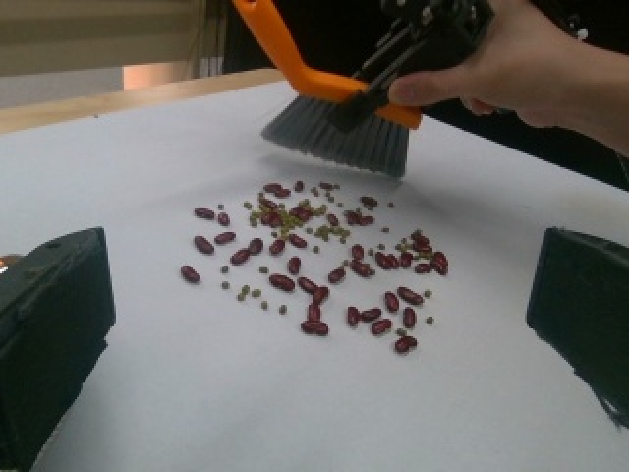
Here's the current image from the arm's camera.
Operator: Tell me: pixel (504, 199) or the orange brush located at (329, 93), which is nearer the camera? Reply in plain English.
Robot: Between pixel (504, 199) and the orange brush located at (329, 93), the one that comes first in depth is the orange brush located at (329, 93).
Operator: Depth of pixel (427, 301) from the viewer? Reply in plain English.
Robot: The distance from the camera to pixel (427, 301) is 291 millimetres.
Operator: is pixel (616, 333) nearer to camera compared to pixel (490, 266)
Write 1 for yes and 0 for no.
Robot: 1
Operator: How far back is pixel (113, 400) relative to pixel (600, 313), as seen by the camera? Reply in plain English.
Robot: Pixel (113, 400) sits deeper in the scene than pixel (600, 313), by 103 millimetres.
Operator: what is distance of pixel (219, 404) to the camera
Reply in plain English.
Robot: Pixel (219, 404) has a depth from the camera of 196 millimetres.
